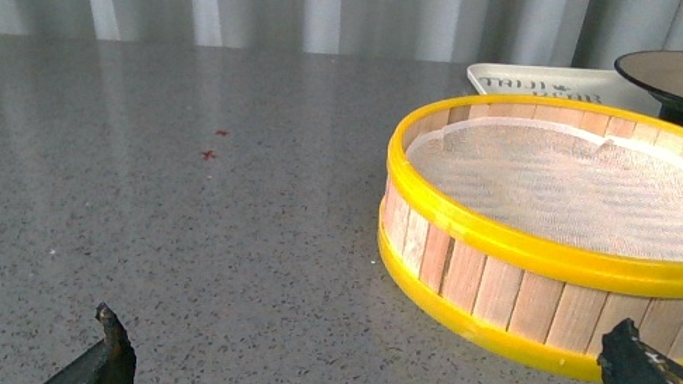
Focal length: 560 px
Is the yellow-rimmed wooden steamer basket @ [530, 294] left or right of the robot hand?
right
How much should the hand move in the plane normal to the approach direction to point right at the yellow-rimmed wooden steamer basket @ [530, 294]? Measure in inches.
right by 3.6, down by 3.4
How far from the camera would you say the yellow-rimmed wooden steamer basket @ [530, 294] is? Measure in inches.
10.2
